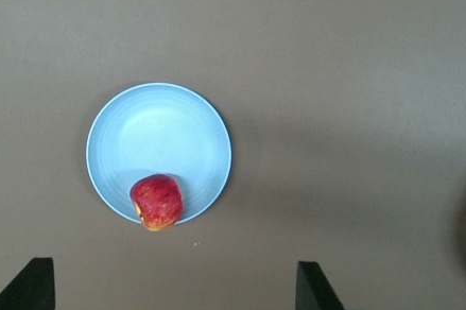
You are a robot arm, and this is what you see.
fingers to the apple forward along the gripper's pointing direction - 36.0 centimetres.
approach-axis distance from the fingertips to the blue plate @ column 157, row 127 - 42.2 centimetres.
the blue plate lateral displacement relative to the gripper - Left by 5.3 centimetres.
